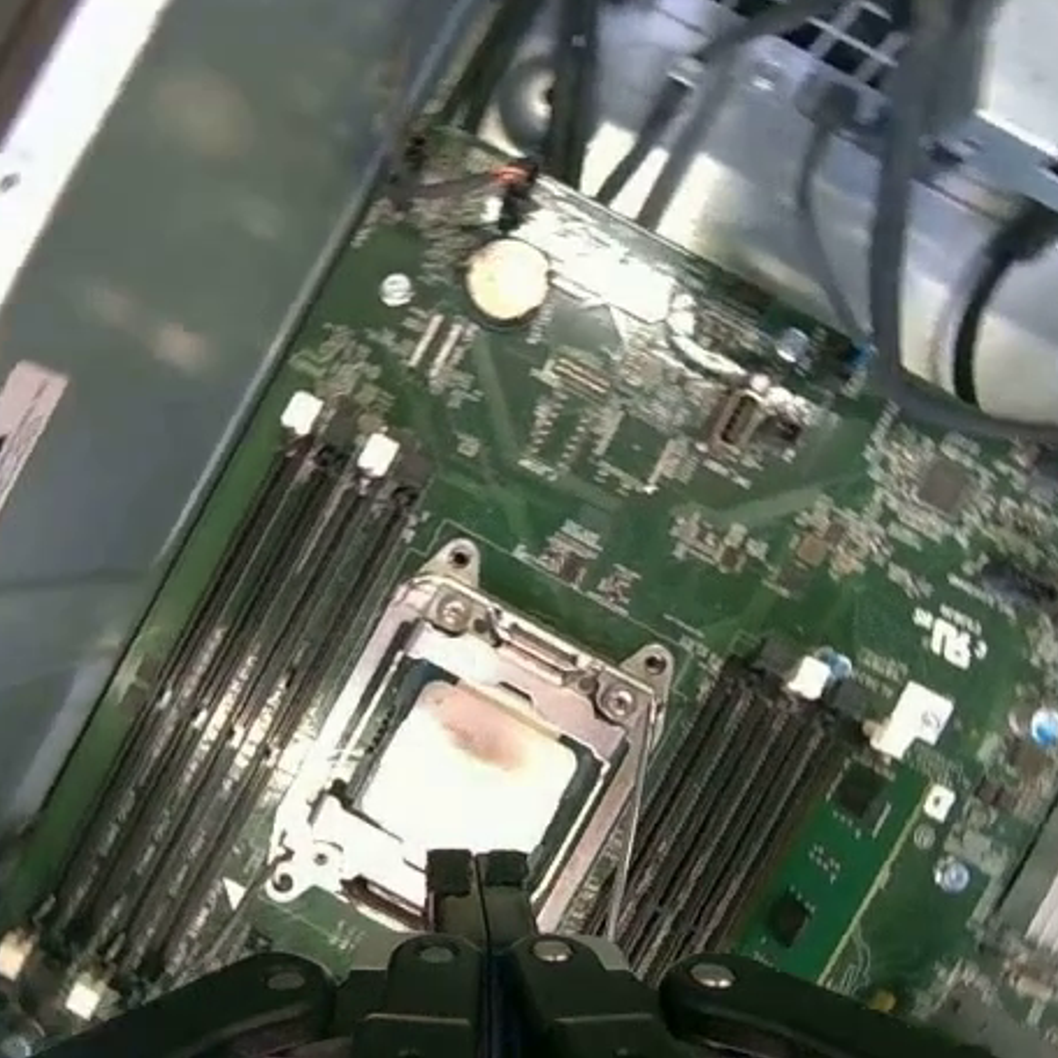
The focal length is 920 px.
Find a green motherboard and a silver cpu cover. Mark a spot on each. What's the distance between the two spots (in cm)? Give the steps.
Green motherboard: pixel (660, 458), depth ~ 23.3 cm
Silver cpu cover: pixel (479, 734), depth ~ 22.5 cm
Gap in the image plane ~ 8.2 cm
Depth gap = 23.3 - 22.5 = 0.8 cm
Straight-line distance = sqrt(gap in the image plane**2 + depth gap**2) = sqrt(8.2**2 + 0.8**2) = 8.2 cm
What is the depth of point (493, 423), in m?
0.233
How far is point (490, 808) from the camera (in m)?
0.225
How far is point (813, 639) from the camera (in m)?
0.232
